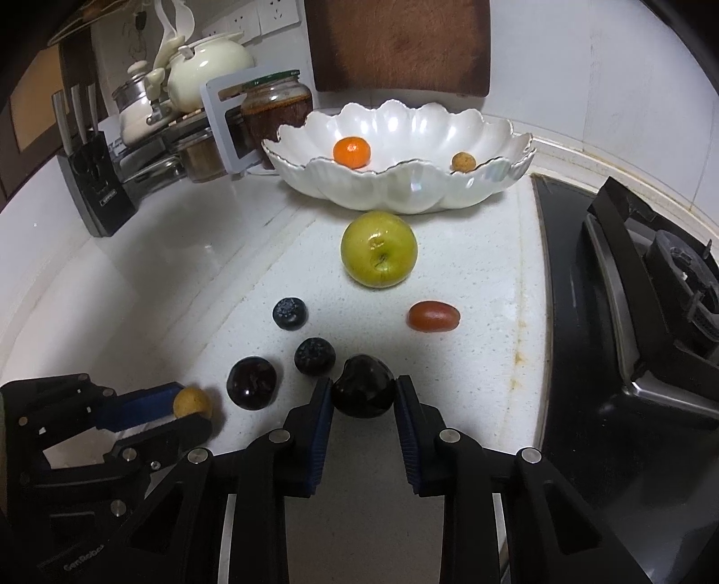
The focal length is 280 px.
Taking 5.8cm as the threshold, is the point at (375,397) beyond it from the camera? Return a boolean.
true
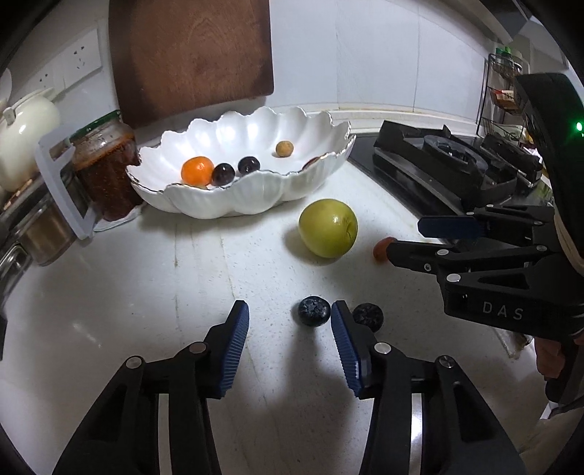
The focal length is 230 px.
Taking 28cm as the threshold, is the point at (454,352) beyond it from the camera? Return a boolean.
false
